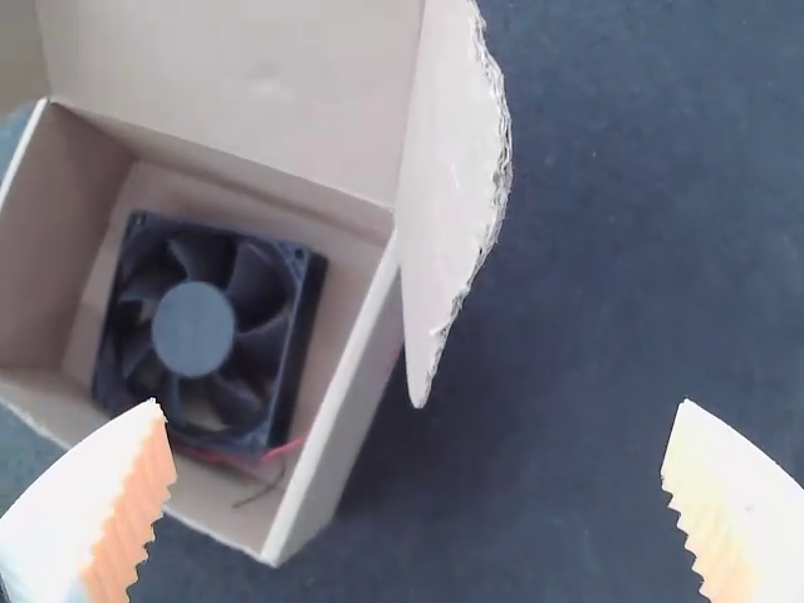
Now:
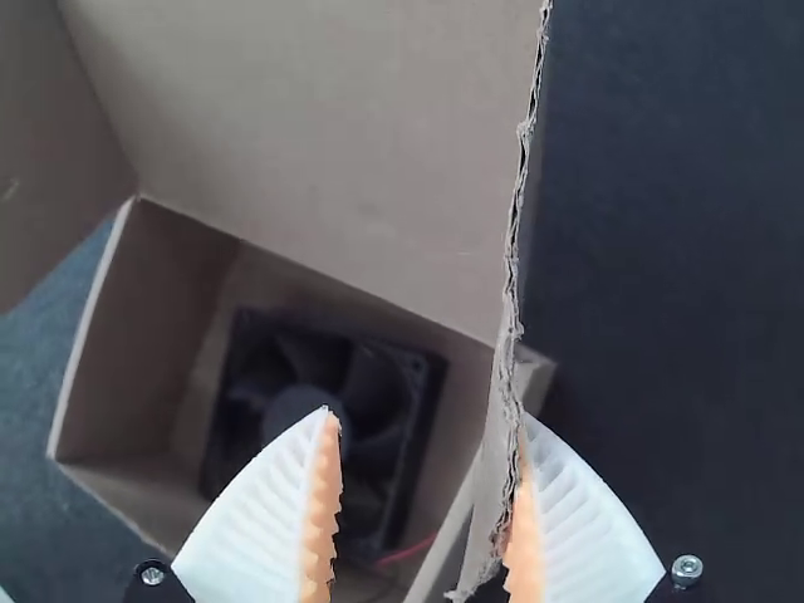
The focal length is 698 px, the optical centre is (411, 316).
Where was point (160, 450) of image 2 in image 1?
[53, 364]
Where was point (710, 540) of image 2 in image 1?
[600, 433]
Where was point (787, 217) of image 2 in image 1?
[659, 127]
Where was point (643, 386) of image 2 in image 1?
[520, 278]
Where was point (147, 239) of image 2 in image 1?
[55, 143]
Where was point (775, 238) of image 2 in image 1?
[648, 144]
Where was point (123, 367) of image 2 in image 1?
[24, 270]
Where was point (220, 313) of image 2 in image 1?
[113, 226]
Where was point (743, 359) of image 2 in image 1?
[619, 254]
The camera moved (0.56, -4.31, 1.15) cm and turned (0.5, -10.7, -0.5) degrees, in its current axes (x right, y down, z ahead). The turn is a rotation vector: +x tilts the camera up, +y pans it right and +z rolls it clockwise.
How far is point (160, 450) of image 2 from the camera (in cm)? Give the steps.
In image 1: (53, 364)
Lens distortion: too large to triangulate
Depth ≈ 33.6 cm
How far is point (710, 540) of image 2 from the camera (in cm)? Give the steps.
In image 1: (600, 433)
Lens distortion: too large to triangulate
Depth ≈ 26.3 cm
